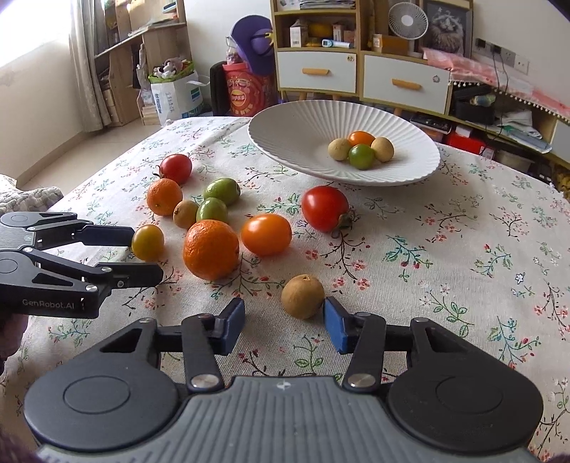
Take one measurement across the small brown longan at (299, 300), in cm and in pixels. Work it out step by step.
Physical size ~ 2.7 cm
Edge pixels: (290, 315), (315, 277)
Size in pixels = sqrt((315 - 290)**2 + (315 - 277)**2) = 45 px
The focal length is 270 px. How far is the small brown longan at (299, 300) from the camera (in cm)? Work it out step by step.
Depth = focal length * physical size / size in pixels = 270 * 2.7 / 45 = 16.2 cm
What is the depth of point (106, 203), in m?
0.282
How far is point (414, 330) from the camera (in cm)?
8.0
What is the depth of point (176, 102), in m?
1.324
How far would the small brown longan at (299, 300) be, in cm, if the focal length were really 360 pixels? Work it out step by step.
Depth = focal length * physical size / size in pixels = 360 * 2.7 / 45 = 21.6 cm
